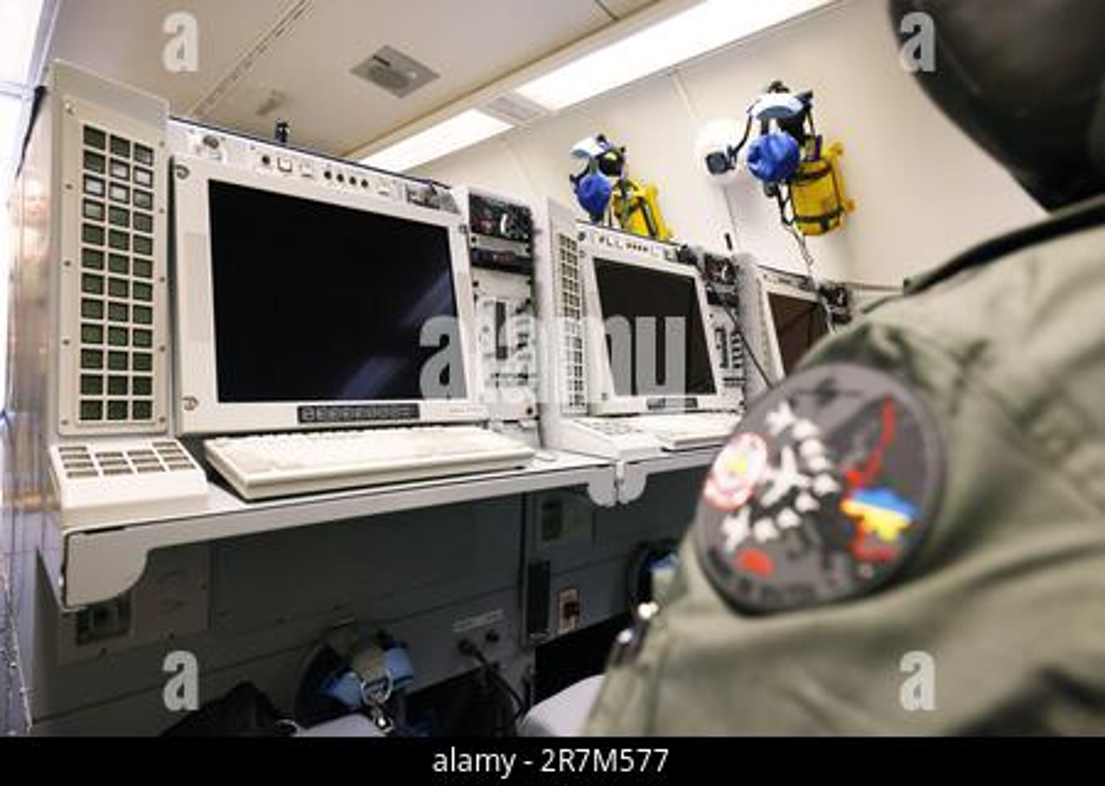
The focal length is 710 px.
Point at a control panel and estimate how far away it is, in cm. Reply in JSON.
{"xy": [303, 165], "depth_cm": 110.2}
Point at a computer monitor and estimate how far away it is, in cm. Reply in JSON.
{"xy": [315, 305], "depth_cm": 103.2}
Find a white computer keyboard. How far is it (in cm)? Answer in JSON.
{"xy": [359, 458], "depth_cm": 86.4}
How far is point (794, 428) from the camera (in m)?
0.394
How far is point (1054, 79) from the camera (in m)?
0.405
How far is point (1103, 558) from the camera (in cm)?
34.4
